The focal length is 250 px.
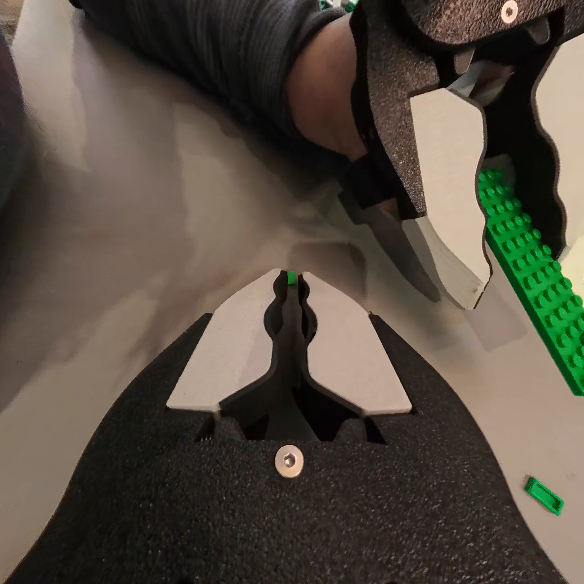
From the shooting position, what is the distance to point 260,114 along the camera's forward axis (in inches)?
6.52

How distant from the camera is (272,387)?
7.1cm

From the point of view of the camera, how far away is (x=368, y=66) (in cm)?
8.0

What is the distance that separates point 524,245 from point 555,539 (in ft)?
0.471

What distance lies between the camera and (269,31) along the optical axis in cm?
12.5

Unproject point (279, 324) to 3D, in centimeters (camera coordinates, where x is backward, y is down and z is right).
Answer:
(-10.7, 1.4, -0.5)

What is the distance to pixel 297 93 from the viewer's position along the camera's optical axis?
5.08 inches

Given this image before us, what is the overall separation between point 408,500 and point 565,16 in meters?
0.155

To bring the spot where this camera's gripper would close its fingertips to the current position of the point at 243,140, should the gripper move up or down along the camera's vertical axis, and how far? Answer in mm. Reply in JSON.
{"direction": "up", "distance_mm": 101}

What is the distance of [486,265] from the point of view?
101 mm

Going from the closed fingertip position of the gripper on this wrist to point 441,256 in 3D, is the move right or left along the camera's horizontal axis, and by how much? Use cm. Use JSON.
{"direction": "right", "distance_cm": 6.2}

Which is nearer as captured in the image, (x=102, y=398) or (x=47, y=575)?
(x=47, y=575)

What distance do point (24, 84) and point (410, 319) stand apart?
32.6 centimetres

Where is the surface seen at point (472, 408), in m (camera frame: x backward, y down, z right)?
(-0.135, 0.064, 0.099)

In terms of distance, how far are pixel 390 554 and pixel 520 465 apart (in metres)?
0.145

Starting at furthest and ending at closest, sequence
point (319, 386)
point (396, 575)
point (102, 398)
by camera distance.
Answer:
point (102, 398) > point (319, 386) > point (396, 575)

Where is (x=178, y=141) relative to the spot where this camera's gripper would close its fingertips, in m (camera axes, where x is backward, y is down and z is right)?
(-0.034, -0.099, -0.082)

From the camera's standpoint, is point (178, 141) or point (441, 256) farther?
point (178, 141)

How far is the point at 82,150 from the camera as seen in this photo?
0.172 m

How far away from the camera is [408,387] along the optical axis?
0.068 m

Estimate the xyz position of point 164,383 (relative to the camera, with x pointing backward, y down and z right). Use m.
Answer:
(-0.069, 0.026, -0.036)

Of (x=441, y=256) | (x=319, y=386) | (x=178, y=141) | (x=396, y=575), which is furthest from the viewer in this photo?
(x=178, y=141)

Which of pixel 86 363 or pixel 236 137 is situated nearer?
pixel 86 363

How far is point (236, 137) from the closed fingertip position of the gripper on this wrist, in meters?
0.118

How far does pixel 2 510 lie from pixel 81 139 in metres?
0.219

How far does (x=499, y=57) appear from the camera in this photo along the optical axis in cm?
9.3

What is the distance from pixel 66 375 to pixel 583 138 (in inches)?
10.16
